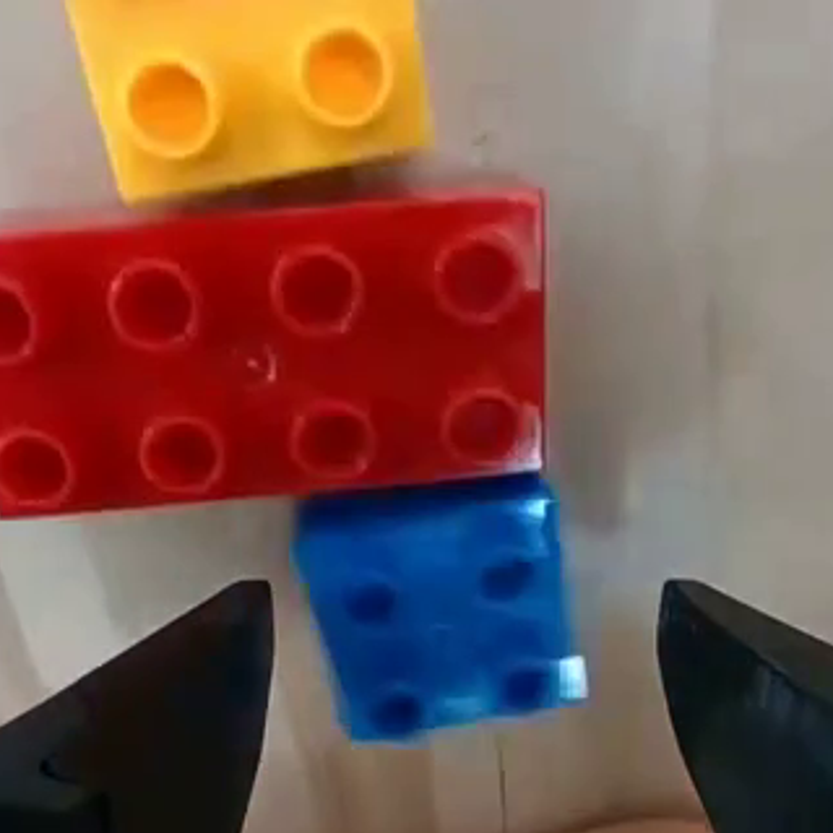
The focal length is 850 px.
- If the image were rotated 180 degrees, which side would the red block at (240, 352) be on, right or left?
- right
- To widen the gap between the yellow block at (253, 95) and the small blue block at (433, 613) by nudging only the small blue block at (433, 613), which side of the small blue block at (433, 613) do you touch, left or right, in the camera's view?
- left
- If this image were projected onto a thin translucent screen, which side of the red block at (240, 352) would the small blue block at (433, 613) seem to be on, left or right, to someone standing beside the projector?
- right
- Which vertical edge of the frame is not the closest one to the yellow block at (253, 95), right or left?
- right
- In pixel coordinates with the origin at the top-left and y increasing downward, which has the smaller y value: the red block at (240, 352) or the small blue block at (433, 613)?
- the red block
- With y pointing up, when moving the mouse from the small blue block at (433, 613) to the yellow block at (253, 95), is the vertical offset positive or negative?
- positive
